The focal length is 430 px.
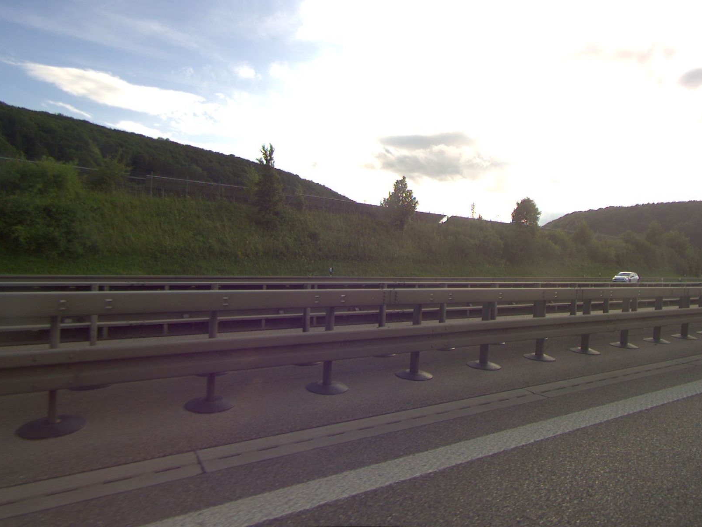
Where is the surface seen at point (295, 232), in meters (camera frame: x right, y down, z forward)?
(-4.45, -2.36, 34.74)

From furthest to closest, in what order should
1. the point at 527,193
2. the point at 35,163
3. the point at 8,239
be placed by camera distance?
the point at 527,193 → the point at 35,163 → the point at 8,239

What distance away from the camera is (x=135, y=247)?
26.5 m

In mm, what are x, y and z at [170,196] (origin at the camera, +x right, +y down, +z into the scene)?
(-13504, -4849, 32633)

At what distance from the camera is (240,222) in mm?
33084

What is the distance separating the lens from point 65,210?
80.1 ft

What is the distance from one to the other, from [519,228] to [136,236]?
4377 centimetres

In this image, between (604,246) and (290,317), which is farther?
(604,246)

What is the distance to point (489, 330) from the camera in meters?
5.96

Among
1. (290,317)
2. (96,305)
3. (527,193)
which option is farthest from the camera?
(527,193)

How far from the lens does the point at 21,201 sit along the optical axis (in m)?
22.8

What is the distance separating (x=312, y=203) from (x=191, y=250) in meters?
17.4

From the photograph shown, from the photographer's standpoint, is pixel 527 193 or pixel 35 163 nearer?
pixel 35 163

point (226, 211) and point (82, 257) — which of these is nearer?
point (82, 257)

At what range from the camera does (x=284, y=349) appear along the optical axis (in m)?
4.40

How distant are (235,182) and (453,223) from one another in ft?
83.8

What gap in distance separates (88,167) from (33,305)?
33273 mm

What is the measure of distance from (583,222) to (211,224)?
5927 centimetres

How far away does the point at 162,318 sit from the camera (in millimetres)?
5505

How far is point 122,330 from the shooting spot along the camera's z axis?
5242mm

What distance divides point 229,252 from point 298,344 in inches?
1031

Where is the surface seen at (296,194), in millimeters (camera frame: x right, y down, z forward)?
(-4911, -5960, 39271)

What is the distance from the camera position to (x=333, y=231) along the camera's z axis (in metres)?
37.5
